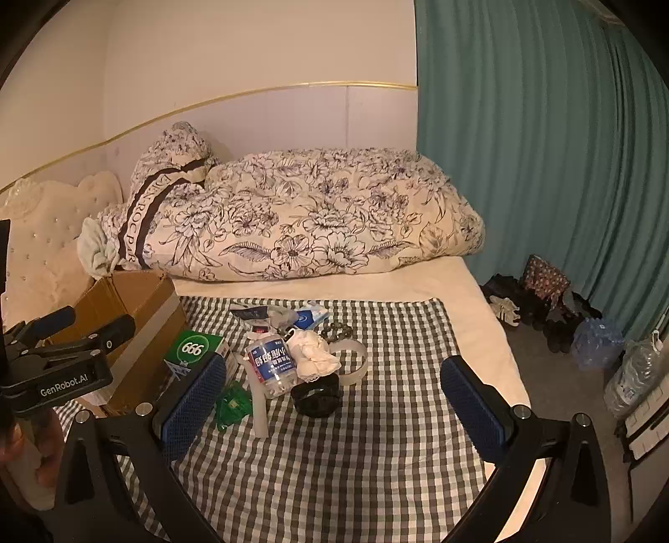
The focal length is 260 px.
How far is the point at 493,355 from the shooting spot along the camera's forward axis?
394 mm

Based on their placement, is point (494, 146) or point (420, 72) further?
point (494, 146)

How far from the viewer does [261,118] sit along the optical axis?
1066mm

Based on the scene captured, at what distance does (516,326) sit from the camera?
1277mm

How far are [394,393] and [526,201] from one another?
145.8cm

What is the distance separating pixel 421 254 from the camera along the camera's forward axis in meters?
0.642

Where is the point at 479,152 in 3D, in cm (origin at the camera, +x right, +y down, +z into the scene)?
(75.1, -66.2, 106.2)

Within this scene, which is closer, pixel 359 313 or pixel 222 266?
pixel 359 313

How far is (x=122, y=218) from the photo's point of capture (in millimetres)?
599

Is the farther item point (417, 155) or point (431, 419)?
point (417, 155)

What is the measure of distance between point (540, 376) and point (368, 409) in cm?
125.9

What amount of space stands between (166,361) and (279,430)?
21.1 cm

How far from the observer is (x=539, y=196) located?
112.2 centimetres

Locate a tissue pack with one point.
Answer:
(310, 318)

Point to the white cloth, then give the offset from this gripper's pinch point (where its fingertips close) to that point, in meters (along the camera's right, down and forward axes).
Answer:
(314, 355), offset (-0.030, 0.072, 0.233)

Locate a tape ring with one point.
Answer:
(356, 359)

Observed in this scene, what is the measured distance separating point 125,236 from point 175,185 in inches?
8.82

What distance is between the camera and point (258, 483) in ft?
0.817

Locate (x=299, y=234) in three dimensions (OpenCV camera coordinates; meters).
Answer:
(-0.083, -0.111, 0.615)

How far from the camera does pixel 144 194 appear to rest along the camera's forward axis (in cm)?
60.0
